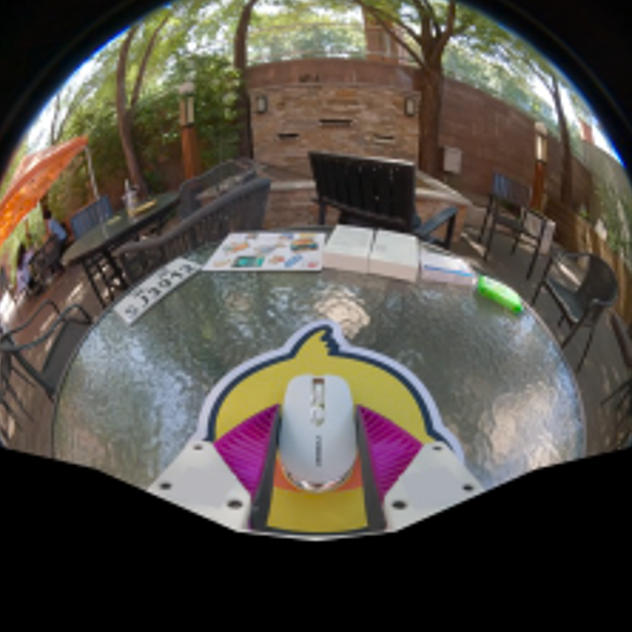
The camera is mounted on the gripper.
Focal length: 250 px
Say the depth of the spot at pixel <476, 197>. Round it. About 3.2 m from the camera.
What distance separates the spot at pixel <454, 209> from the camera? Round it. 1.0 m.
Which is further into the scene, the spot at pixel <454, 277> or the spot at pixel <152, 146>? The spot at pixel <152, 146> is more distant.
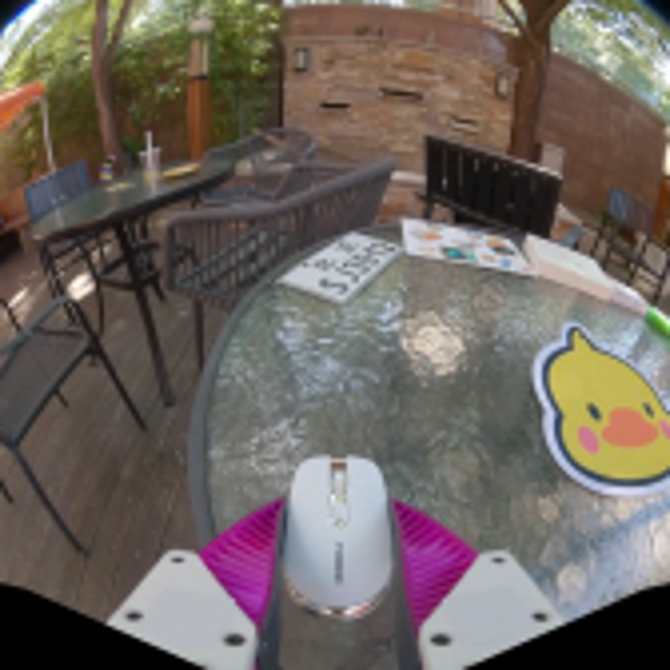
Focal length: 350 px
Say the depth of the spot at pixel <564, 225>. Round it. About 2.1 m from the camera.
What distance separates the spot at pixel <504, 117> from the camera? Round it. 3.1 m.
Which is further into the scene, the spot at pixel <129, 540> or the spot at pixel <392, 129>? The spot at pixel <392, 129> is more distant.
